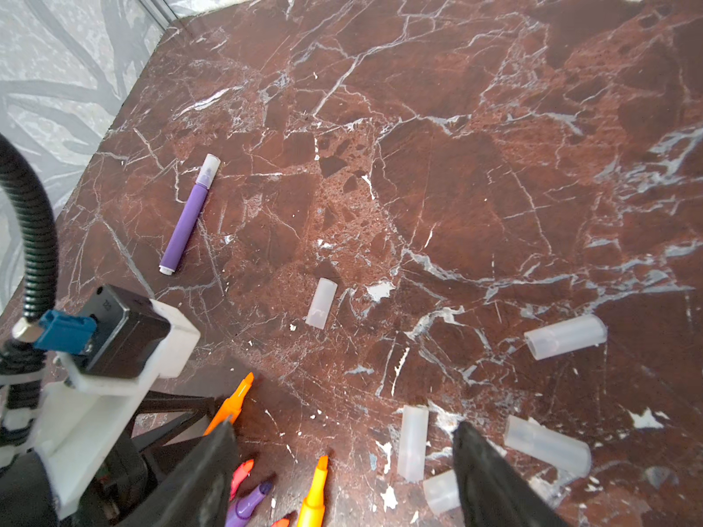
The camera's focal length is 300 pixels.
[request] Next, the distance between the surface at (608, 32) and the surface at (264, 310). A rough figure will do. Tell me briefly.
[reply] I'd say 0.34m.
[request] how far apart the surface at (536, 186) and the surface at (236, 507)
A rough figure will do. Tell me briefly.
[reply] approx 0.30m
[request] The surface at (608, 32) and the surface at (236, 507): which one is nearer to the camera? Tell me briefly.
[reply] Looks like the surface at (236, 507).
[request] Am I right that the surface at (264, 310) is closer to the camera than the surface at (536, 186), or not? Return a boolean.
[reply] false
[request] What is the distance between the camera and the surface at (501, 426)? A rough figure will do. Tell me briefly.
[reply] That's 0.18m.
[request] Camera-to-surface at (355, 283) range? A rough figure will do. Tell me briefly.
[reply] It's about 0.24m away.
